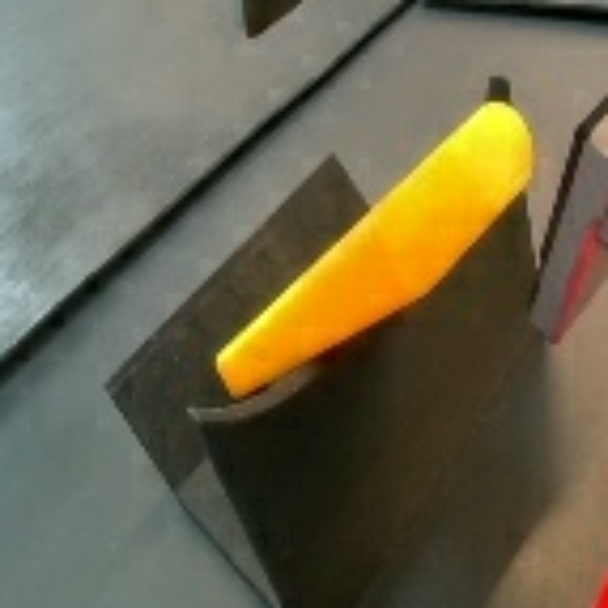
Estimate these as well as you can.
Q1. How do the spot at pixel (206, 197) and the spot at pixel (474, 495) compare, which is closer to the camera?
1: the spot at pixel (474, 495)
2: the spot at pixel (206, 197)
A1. 1

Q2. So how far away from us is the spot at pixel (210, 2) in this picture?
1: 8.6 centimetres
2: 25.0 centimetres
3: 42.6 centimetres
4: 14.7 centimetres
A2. 3

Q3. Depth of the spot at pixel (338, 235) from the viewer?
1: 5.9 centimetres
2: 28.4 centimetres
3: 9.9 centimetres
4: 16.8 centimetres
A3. 2

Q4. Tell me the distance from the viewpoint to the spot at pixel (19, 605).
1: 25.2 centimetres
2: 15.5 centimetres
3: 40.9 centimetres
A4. 1

